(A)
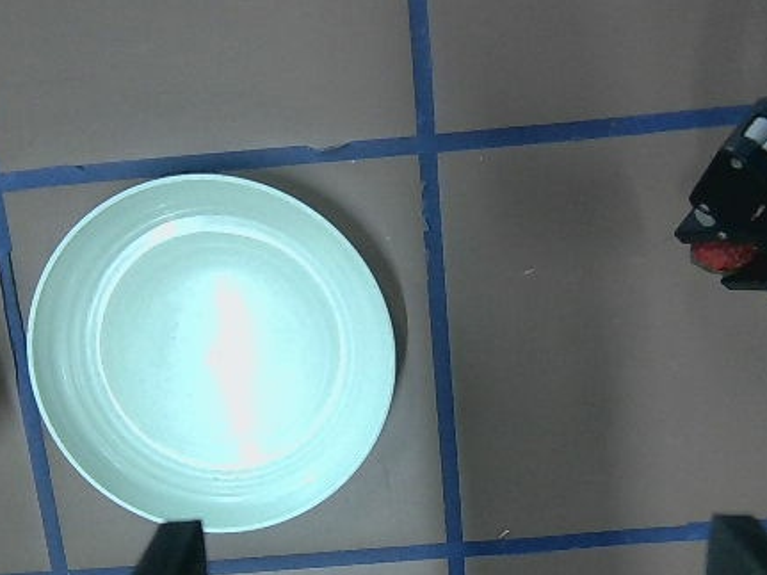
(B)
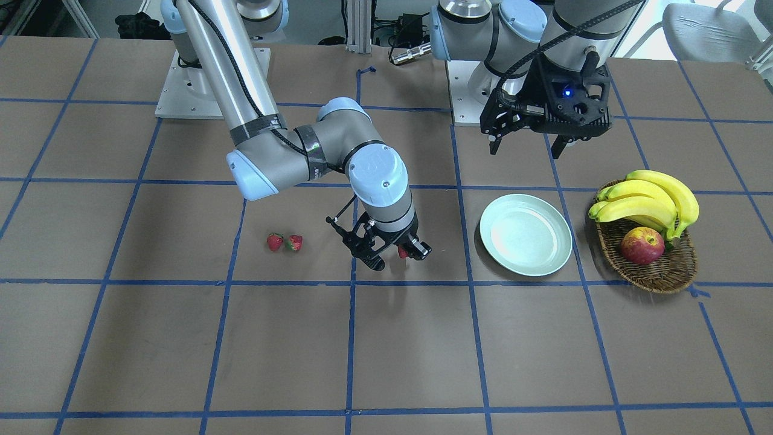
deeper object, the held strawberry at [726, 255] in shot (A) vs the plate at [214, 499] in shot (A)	plate
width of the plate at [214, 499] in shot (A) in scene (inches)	7.8
